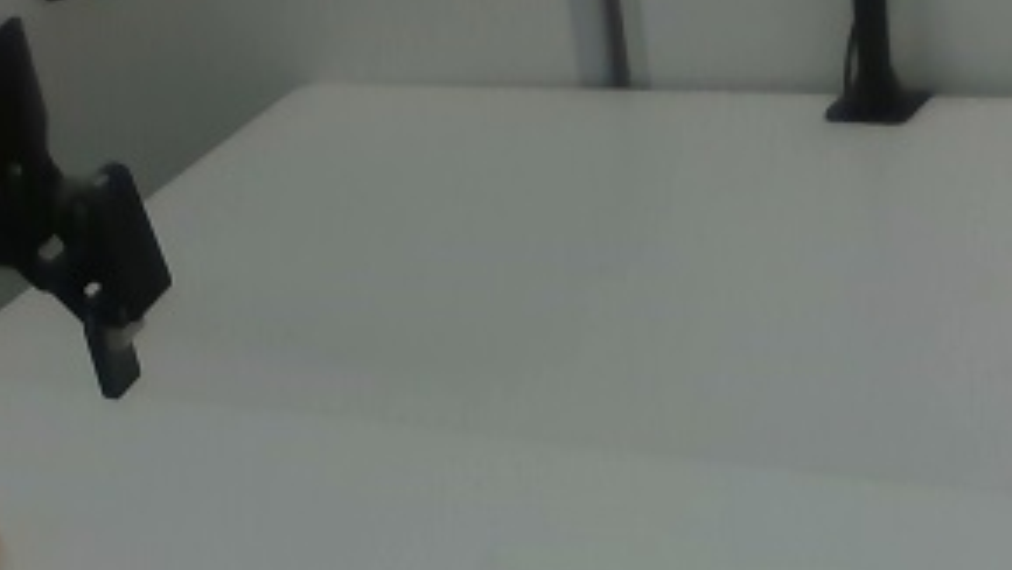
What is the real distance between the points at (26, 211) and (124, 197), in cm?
4.0
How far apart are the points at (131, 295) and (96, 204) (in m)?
0.041
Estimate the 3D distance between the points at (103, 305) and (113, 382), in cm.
3.9
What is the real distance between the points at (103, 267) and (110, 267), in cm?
0.4
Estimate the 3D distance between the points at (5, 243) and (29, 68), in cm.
7.1
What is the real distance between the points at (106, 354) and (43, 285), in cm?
4.2
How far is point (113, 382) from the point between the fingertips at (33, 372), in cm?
5.1
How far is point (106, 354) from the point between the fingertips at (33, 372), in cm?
5.5
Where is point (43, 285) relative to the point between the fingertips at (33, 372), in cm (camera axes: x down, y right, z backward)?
-3.1, 1.6, 6.3
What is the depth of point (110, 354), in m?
0.890
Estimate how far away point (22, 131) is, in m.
0.833
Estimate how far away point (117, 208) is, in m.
0.844
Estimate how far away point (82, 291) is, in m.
0.867
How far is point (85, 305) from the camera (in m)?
0.869
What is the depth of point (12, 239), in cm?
85.6
